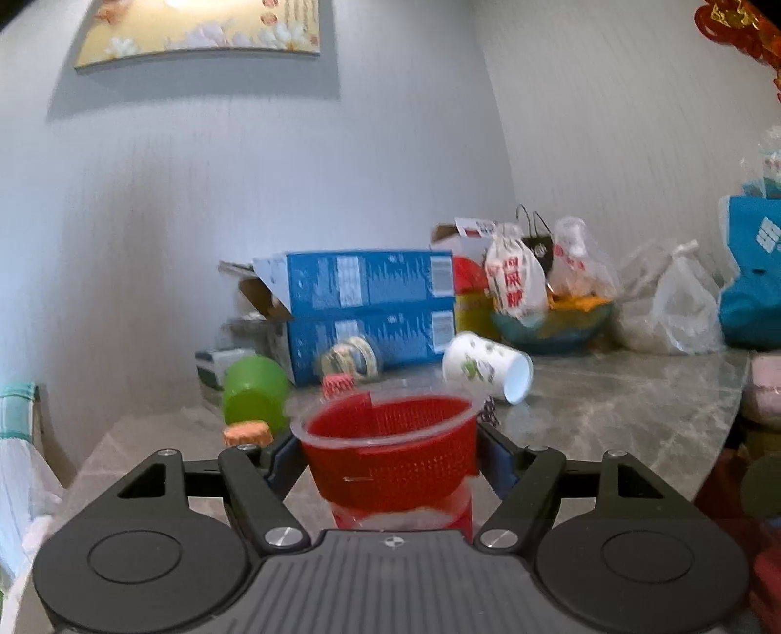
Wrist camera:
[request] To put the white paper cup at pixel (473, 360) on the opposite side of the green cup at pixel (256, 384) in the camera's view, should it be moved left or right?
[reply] Left.
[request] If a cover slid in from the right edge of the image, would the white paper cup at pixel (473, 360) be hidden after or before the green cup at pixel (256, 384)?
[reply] Before.
